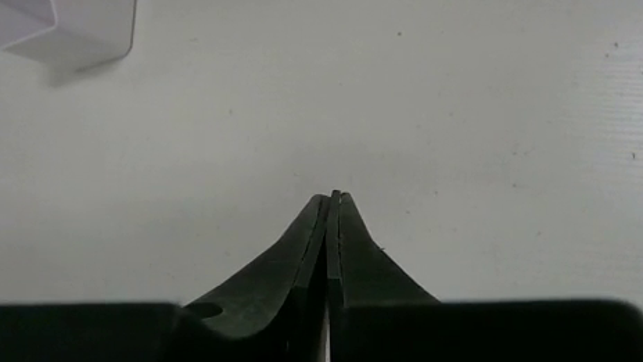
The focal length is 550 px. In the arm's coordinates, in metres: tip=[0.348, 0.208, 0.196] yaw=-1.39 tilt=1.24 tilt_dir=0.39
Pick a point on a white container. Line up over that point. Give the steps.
White container: at (61, 11)
Going straight down, the gripper lands at: (507, 254)
Offset right in the picture ≈ -0.304 m
Offset up in the picture ≈ 0.194 m
Picture right, in the arm's axes = (cos(yaw), sin(yaw)) = (cos(-1.39), sin(-1.39)) = (0.180, -0.984)
Picture up, in the arm's axes = (-sin(yaw), cos(yaw)) = (0.984, 0.180)
Move = offset right · picture right + offset up · picture up = -0.304 · (0.180, -0.984) + 0.194 · (0.984, 0.180) = (0.136, 0.334) m
New position = tip + move = (0.348, 0.208) + (0.136, 0.334) = (0.484, 0.542) m
Length of the move = √(0.136² + 0.334²) = 0.361 m
Lined up before moving (within 0.02 m)? 0.361 ≥ 0.02, so no
